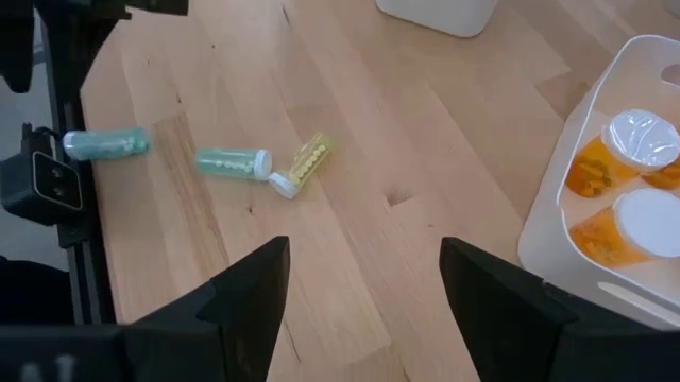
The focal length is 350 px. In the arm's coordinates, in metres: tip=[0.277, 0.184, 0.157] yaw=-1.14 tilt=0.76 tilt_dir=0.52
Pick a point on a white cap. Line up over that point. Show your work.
White cap: pixel (648, 207)
Going straight down, the gripper lands at: (373, 302)
Offset right in the image ≈ 0.177 m
Offset up in the image ≈ 0.051 m
Image right, in the arm's axes = (cos(yaw), sin(yaw)) = (cos(-1.14), sin(-1.14)) = (0.418, -0.909)
Image up, in the arm's axes = (-sin(yaw), cos(yaw)) = (0.909, 0.418)
Move = offset right × image right + offset up × image up = 0.177 × (0.418, -0.909) + 0.051 × (0.909, 0.418) = (0.120, -0.140) m
Target = tip + move = (0.277, 0.184) + (0.120, -0.140) = (0.397, 0.044) m
Distance to move = √(0.120² + (-0.140)²) = 0.184 m
Lined up before moving (within 0.02 m)? 0.184 ≥ 0.02, so no
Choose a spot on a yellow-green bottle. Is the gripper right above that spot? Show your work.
Yellow-green bottle: pixel (287, 180)
Going straight down, the gripper lands at: (373, 302)
Offset right in the image ≈ -0.066 m
Offset up in the image ≈ 0.093 m
Image right, in the arm's axes = (cos(yaw), sin(yaw)) = (cos(-1.14), sin(-1.14)) = (0.418, -0.909)
Image up, in the arm's axes = (-sin(yaw), cos(yaw)) = (0.909, 0.418)
Move = offset right × image right + offset up × image up = -0.066 × (0.418, -0.909) + 0.093 × (0.909, 0.418) = (0.057, 0.099) m
Target = tip + move = (0.277, 0.184) + (0.057, 0.099) = (0.334, 0.283) m
Distance to move = √(0.057² + 0.099²) = 0.114 m
Lined up (within 0.02 m)? 0.114 ≥ 0.02, so no
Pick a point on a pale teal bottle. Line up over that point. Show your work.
Pale teal bottle: pixel (230, 162)
Going straight down, the gripper lands at: (373, 302)
Offset right in the image ≈ -0.116 m
Offset up in the image ≈ 0.113 m
Image right, in the arm's axes = (cos(yaw), sin(yaw)) = (cos(-1.14), sin(-1.14)) = (0.418, -0.909)
Image up, in the arm's axes = (-sin(yaw), cos(yaw)) = (0.909, 0.418)
Move = offset right × image right + offset up × image up = -0.116 × (0.418, -0.909) + 0.113 × (0.909, 0.418) = (0.054, 0.153) m
Target = tip + move = (0.277, 0.184) + (0.054, 0.153) = (0.331, 0.337) m
Distance to move = √(0.054² + 0.153²) = 0.162 m
Lined up before moving (within 0.02 m)? 0.162 ≥ 0.02, so no
